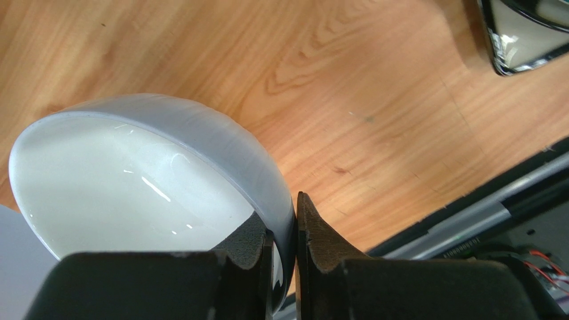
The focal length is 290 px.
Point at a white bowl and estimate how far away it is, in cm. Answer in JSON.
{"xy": [143, 176], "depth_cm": 15.5}
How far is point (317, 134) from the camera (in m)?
0.199
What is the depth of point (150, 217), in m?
0.163
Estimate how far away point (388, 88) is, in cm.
18.2
